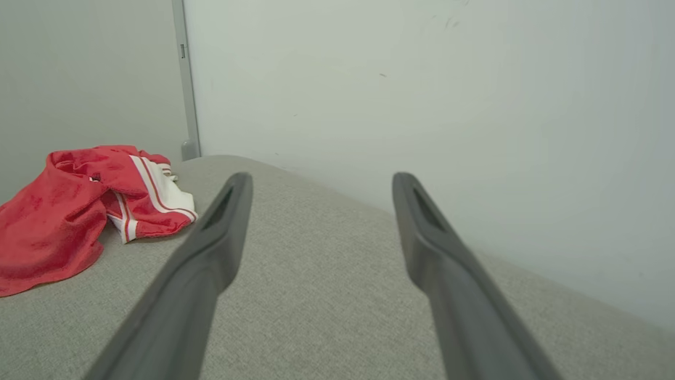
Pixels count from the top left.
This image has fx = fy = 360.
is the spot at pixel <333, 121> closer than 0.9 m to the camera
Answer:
yep
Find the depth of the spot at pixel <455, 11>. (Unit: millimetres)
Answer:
I'd estimate 505 mm.
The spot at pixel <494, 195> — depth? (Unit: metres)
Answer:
Its depth is about 0.562 m.
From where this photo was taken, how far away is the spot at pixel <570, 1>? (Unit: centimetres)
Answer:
42.4 cm from the camera.
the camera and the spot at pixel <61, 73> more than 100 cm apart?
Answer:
nope
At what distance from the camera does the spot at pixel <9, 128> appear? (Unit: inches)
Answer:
Roughly 26.5 in from the viewpoint.
